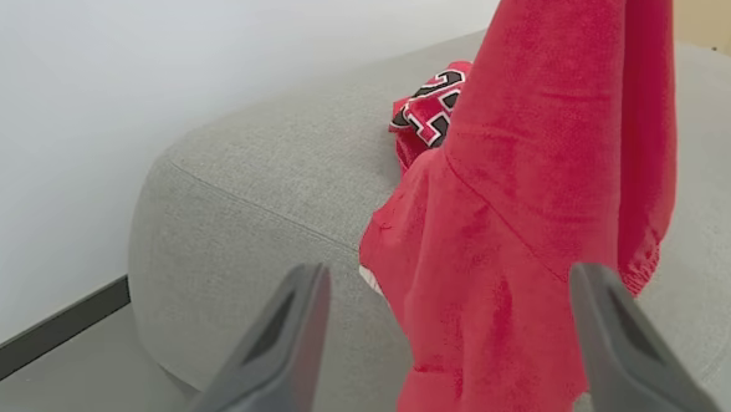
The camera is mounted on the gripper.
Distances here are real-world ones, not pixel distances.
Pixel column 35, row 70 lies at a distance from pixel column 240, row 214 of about 11.6in.
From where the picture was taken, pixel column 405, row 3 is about 45.3in away.
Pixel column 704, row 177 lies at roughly 22.1in from the camera.
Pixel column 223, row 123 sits 23.1in from the camera.
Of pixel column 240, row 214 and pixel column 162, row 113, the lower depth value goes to pixel column 240, row 214.
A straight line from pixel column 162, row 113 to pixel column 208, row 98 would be 2.8in long.
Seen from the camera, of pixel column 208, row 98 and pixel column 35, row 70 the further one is pixel column 208, row 98.
